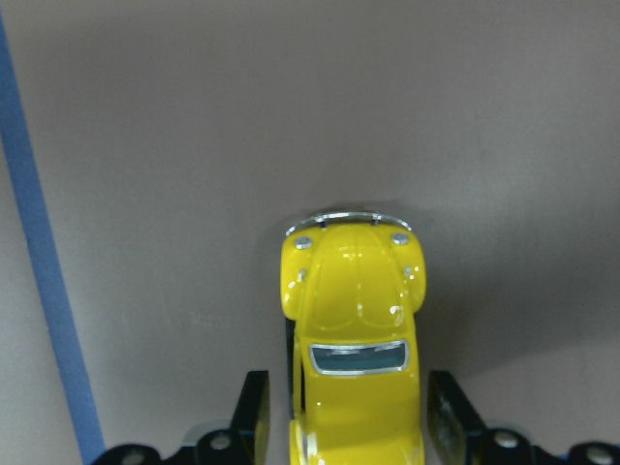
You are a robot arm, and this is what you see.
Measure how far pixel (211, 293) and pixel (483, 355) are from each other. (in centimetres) 10.7cm.
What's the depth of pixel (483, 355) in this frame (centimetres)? 17.4cm.
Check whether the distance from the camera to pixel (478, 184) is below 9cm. No.
